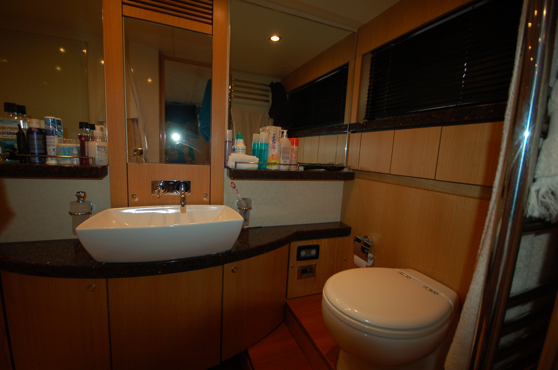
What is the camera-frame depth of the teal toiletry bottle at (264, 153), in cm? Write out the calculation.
Edge pixels: (264, 132), (262, 169)
Physical size across the view ≈ 18.7 cm
Size in the image = sqrt((264 - 262)^2 + (169 - 132)^2) = 37 px
Focal length ≈ 230 px
Depth = focal length * physical size / size in the image = 230 * 18.7 / 37 = 116.2 cm
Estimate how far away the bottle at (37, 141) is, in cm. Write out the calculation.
Edge pixels: (34, 119), (38, 163)
Physical size across the view ≈ 16.6 cm
Size in the image = sqrt((38 - 34)^2 + (163 - 119)^2) = 44 px
Depth = focal length * physical size / size in the image = 230 * 16.6 / 44 = 86.8 cm
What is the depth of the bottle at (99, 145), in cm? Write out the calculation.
Edge pixels: (97, 125), (98, 165)
Physical size across the view ≈ 16.0 cm
Size in the image = sqrt((98 - 97)^2 + (165 - 125)^2) = 40 px
Depth = focal length * physical size / size in the image = 230 * 16.0 / 40 = 92.0 cm
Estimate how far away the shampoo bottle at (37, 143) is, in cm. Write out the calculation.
Edge pixels: (34, 119), (38, 163)
Physical size across the view ≈ 16.5 cm
Size in the image = sqrt((38 - 34)^2 + (163 - 119)^2) = 44 px
Depth = focal length * physical size / size in the image = 230 * 16.5 / 44 = 86.2 cm
